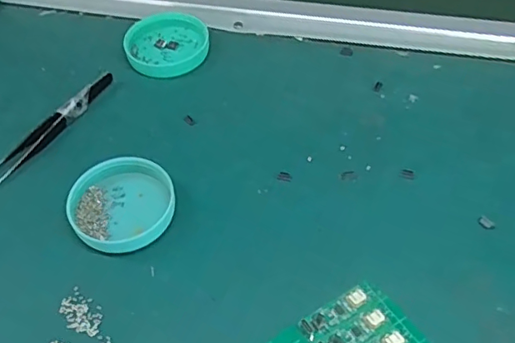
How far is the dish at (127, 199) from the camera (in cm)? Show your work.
Endpoints: (65, 205), (176, 205)
Physical size ≈ 6.9 cm
Apparent size = 176 - 65 = 111 px
Focal length ≈ 530 px
Distance = focal length × physical size / apparent size = 530 × 6.9 / 111 = 32.9 cm
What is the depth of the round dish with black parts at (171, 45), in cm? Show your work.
Endpoints: (122, 45), (209, 45)
Physical size ≈ 7.1 cm
Apparent size = 209 - 122 = 87 px
Distance = focal length × physical size / apparent size = 530 × 7.1 / 87 = 43.3 cm
